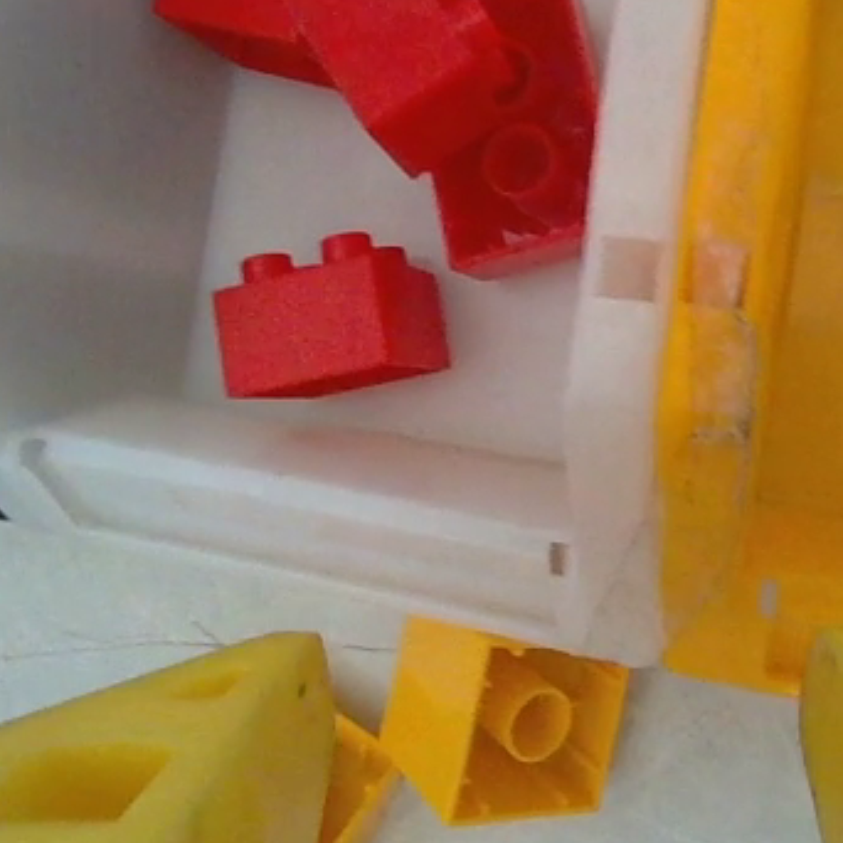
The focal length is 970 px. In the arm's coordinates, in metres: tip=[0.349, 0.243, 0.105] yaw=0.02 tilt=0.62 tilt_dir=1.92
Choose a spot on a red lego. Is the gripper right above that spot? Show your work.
Red lego: at (353, 319)
Where the gripper would land: (629, 610)
Offset right in the image ≈ -0.048 m
Offset up in the image ≈ 0.043 m
Image right, in the arm's axes = (cos(yaw), sin(yaw)) = (cos(0.02), sin(0.02)) = (1.000, 0.020)
Image up, in the arm's axes = (-sin(yaw), cos(yaw)) = (-0.020, 1.000)
Move = offset right × image right + offset up × image up = -0.048 × (1.000, 0.020) + 0.043 × (-0.020, 1.000) = (-0.049, 0.042) m
Target = tip + move = (0.349, 0.243) + (-0.049, 0.042) = (0.300, 0.285) m
Length of the move = √((-0.049)² + 0.042²) = 0.065 m
Lined up (within 0.02 m)? 0.065 ≥ 0.02, so no
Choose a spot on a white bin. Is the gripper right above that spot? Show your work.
White bin: at (75, 176)
Where the gripper would land: (629, 610)
Offset right in the image ≈ -0.097 m
Offset up in the image ≈ 0.069 m
Image right, in the arm's axes = (cos(yaw), sin(yaw)) = (cos(0.02), sin(0.02)) = (1.000, 0.020)
Image up, in the arm's axes = (-sin(yaw), cos(yaw)) = (-0.020, 1.000)
Move = offset right × image right + offset up × image up = -0.097 × (1.000, 0.020) + 0.069 × (-0.020, 1.000) = (-0.098, 0.067) m
Target = tip + move = (0.349, 0.243) + (-0.098, 0.067) = (0.251, 0.310) m
Length of the move = √((-0.098)² + 0.067²) = 0.119 m
Lined up (within 0.02 m)? 0.119 ≥ 0.02, so no
